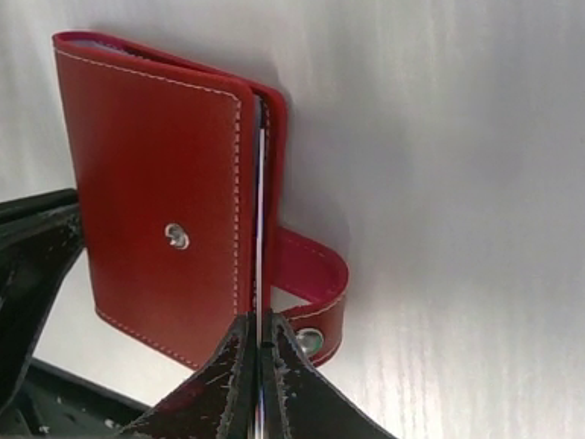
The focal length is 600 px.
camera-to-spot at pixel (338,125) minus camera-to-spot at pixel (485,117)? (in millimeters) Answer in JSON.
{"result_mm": 21}
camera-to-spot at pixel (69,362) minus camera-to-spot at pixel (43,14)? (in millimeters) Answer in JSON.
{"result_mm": 111}
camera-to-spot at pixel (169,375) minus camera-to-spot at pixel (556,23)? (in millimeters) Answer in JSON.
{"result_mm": 140}
